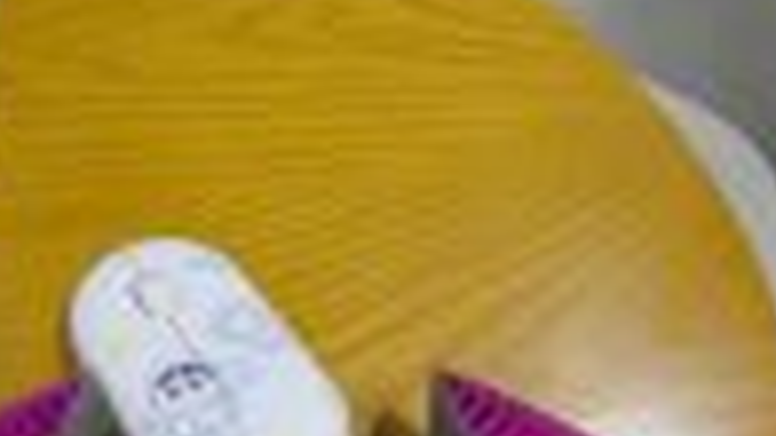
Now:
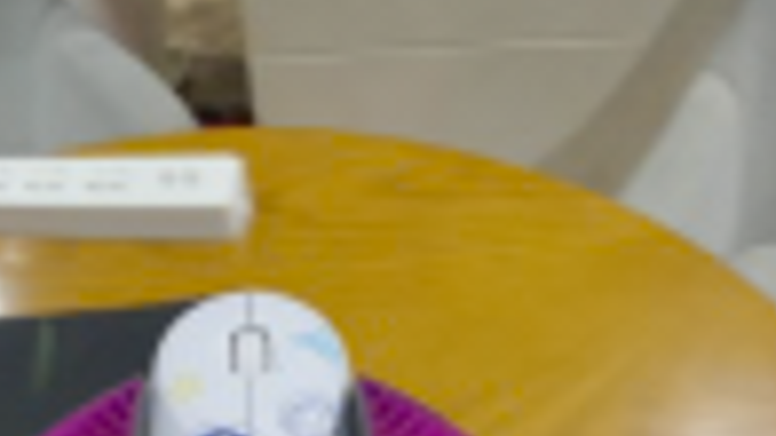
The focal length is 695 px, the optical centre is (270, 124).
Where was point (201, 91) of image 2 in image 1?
out of view
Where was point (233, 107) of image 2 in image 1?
out of view
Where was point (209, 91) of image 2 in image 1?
out of view
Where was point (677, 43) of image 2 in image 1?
out of view
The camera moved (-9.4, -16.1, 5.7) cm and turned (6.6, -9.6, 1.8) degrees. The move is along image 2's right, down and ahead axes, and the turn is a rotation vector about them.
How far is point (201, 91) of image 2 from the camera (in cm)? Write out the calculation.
Same point in image 1: out of view, so can't triangulate
Depth ≈ 207.4 cm
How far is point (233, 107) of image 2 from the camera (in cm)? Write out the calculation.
Same point in image 1: out of view, so can't triangulate
Depth ≈ 200.7 cm
